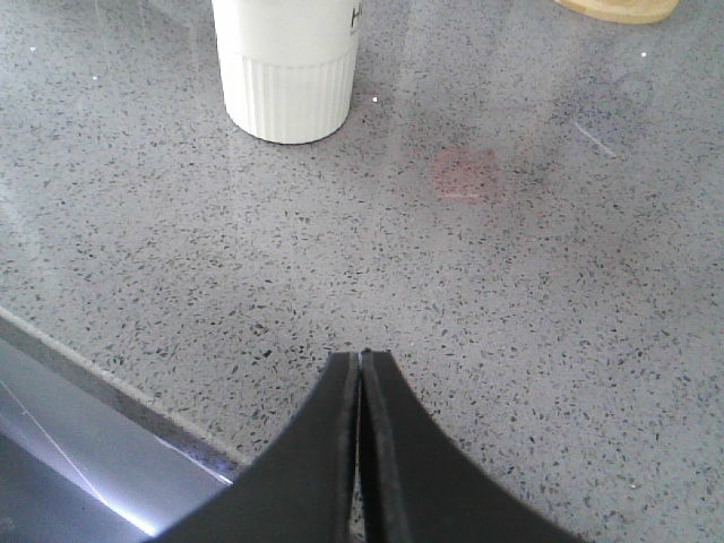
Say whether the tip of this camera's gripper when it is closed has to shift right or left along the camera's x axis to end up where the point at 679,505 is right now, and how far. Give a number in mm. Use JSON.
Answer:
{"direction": "right", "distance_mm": 112}

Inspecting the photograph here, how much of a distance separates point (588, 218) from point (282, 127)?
166mm

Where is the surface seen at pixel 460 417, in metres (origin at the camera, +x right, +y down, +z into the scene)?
(0.036, 0.060, 0.211)

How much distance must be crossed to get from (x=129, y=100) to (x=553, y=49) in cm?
28.7

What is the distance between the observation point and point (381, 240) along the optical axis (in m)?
0.27

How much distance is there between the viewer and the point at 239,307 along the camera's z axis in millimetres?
231

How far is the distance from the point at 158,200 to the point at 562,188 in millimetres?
212

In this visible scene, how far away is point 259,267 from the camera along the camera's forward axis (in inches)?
9.73

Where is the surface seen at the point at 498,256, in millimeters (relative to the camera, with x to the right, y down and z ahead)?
(63, -2, 266)

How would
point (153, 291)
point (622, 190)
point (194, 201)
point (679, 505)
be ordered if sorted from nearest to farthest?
point (679, 505) → point (153, 291) → point (194, 201) → point (622, 190)

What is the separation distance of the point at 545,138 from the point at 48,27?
12.38 inches

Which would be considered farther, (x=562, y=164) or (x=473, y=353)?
(x=562, y=164)

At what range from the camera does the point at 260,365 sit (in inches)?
8.47

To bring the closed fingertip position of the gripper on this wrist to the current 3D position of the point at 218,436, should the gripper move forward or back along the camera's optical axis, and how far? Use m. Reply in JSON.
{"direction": "forward", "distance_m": 0.081}

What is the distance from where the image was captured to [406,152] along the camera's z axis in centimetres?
31.2

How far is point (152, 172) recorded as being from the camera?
278 mm

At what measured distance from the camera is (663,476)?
20.7 cm

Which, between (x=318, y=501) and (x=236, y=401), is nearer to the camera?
(x=318, y=501)

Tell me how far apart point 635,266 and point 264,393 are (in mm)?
187

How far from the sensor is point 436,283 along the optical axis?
9.87 inches

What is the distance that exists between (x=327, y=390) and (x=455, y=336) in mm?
146

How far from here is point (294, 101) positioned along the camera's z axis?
0.876 ft

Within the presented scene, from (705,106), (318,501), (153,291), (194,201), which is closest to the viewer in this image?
(318,501)

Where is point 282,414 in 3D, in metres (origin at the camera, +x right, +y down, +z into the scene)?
(-0.031, 0.057, 0.204)

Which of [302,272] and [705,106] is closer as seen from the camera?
[302,272]

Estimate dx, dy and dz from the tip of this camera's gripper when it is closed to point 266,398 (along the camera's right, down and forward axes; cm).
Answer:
(-3.8, 2.0, 9.0)

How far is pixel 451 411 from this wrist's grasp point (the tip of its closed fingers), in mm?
103
